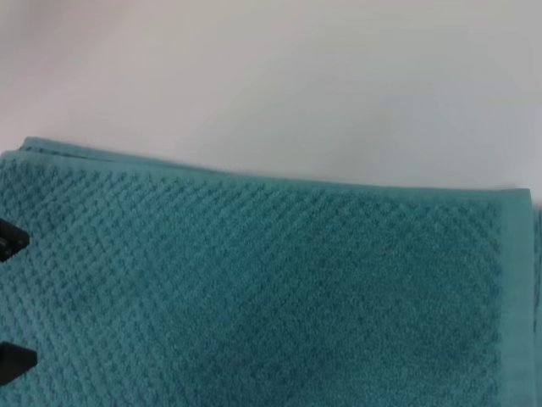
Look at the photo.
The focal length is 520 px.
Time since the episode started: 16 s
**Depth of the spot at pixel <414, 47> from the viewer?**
11 inches

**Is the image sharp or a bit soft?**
A bit soft

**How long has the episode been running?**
16 s

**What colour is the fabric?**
Teal

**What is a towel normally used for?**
Drying things

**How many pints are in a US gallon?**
There are 8 pints in a US gallon.

